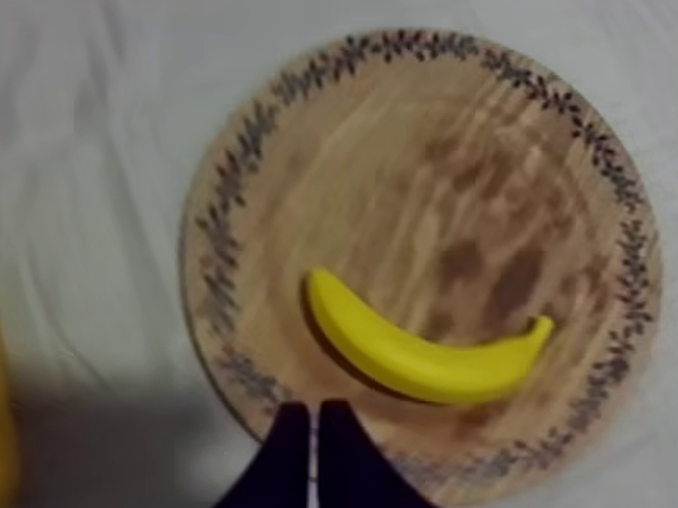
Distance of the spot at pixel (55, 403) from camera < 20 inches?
yes

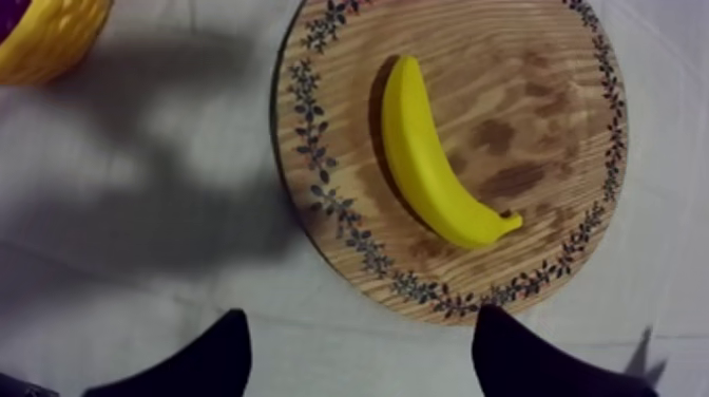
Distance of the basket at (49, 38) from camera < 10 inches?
yes

